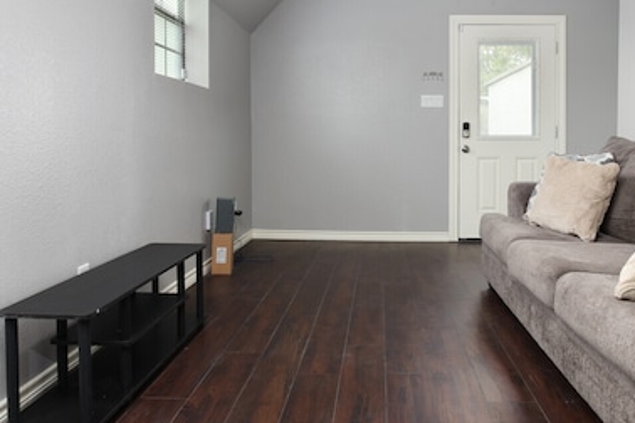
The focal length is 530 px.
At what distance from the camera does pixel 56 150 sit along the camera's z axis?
210 centimetres

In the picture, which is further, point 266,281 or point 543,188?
point 266,281

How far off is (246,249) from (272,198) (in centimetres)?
64

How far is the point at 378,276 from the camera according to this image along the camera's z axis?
12.5ft

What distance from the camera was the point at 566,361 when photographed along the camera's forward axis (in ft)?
6.43

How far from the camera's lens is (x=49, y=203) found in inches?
81.7

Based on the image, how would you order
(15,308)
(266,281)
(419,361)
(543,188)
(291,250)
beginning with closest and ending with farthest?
(15,308) < (419,361) < (543,188) < (266,281) < (291,250)

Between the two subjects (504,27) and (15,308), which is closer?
(15,308)

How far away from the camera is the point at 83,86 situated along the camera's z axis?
89.3 inches

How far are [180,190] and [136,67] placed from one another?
915 millimetres

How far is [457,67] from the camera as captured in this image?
4879 millimetres

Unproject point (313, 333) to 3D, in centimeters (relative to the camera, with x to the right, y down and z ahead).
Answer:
(-2, 60, 269)

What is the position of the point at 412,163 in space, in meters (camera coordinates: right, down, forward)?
(0.92, -0.47, 5.03)

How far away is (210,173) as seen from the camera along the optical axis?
402cm

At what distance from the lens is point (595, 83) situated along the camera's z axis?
4.78 meters

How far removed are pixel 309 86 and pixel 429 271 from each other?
218 centimetres

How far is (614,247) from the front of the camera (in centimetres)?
248

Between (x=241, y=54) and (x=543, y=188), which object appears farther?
(x=241, y=54)

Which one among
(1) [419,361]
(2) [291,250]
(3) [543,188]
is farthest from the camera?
(2) [291,250]

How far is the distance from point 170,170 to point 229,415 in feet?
5.80

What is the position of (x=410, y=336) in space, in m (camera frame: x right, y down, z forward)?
(0.46, 0.61, 2.63)

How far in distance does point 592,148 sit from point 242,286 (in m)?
3.53

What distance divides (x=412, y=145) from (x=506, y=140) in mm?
893
